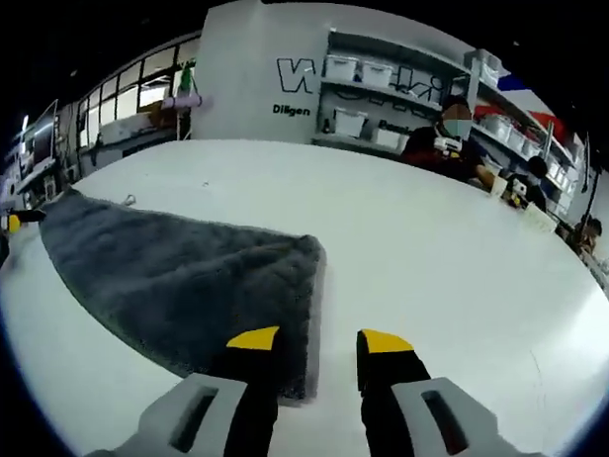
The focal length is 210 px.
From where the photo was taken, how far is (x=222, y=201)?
1.031 ft

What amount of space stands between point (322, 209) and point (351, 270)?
137mm

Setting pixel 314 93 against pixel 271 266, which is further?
pixel 314 93

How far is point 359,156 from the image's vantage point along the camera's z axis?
757 millimetres

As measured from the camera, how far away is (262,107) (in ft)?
7.33

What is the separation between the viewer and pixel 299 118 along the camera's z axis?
2295 mm

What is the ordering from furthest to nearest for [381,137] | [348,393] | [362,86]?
[381,137], [362,86], [348,393]

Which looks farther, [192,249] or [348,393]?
[192,249]

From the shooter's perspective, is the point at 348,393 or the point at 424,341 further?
the point at 424,341

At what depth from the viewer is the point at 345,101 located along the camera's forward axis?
2102 mm

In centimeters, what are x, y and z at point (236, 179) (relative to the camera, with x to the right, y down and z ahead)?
(-13.8, -10.0, 40.5)

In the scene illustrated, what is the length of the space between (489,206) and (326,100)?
217.8cm

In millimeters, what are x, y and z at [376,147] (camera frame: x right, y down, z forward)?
(668, -769, 1801)

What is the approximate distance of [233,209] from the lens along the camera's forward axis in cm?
29.2

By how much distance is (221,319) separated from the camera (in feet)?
0.38

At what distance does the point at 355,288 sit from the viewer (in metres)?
0.18

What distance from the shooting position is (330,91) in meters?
2.06

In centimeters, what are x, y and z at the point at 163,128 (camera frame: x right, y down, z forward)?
(-177.8, -126.9, 196.9)

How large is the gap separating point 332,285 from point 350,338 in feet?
0.18

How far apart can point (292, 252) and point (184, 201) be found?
24.2cm

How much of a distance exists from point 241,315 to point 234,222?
0.540 ft

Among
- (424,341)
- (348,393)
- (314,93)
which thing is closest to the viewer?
(348,393)

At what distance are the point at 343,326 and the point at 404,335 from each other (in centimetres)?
5.1
